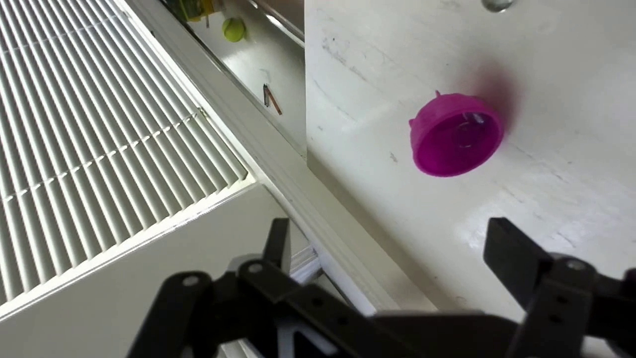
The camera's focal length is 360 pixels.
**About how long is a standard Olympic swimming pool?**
An Olympic swimming pool is 50 metres long.

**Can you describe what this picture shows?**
A black gripper is over a scuffed white surface with a small magenta cup-like object on it, next to a ledge and white slatted blinds.

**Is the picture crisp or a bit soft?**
A bit soft

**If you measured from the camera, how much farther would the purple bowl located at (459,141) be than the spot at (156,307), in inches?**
around 6.4in

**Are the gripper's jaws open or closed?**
Open

